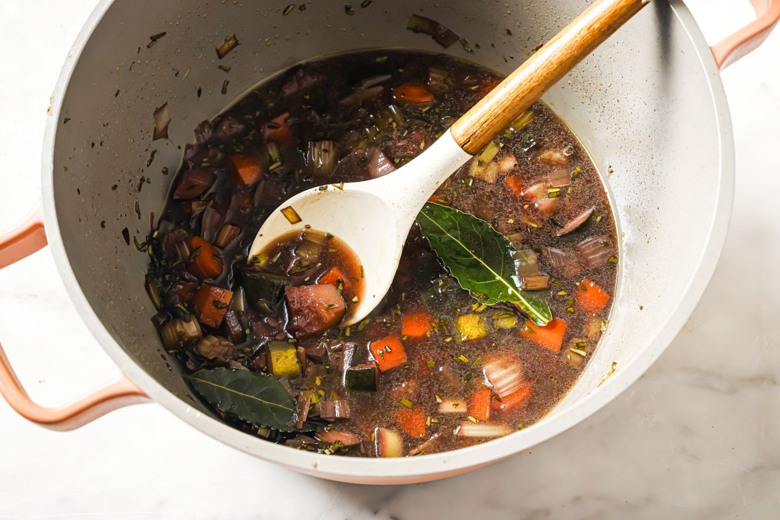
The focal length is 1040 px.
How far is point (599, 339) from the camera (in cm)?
46.3
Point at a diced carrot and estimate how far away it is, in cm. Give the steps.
Position in the image: (546, 333)
Opposite edges: (519, 331), (564, 335)
Span in pixels = sqrt((564 - 519)^2 + (335 - 331)^2) = 45 px
Real span ≈ 2.0 cm
Depth = focal length * real span / span in pixels = 1040 * 2.0 / 45 = 46.2 cm
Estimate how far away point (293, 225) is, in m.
0.473
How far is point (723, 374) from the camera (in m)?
0.470
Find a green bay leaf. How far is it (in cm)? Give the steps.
Position in the image: (480, 260)
Opposite edges: (424, 207), (546, 322)
Span in pixels = sqrt((546 - 424)^2 + (322 - 207)^2) = 168 px
Real span ≈ 7.5 cm
Depth = focal length * real span / span in pixels = 1040 * 7.5 / 168 = 46.4 cm
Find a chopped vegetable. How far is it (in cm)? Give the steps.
Position in the image: (313, 309)
Opposite edges: (288, 312), (346, 305)
Span in pixels = sqrt((346 - 288)^2 + (312 - 305)^2) = 58 px
Real span ≈ 2.5 cm
Depth = focal length * real span / span in pixels = 1040 * 2.5 / 58 = 44.8 cm
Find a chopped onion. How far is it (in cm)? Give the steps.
Position in the image: (483, 429)
Opposite edges: (457, 429), (511, 430)
Span in pixels = sqrt((511 - 457)^2 + (430 - 429)^2) = 54 px
Real span ≈ 2.3 cm
Depth = focal length * real span / span in pixels = 1040 * 2.3 / 54 = 44.3 cm
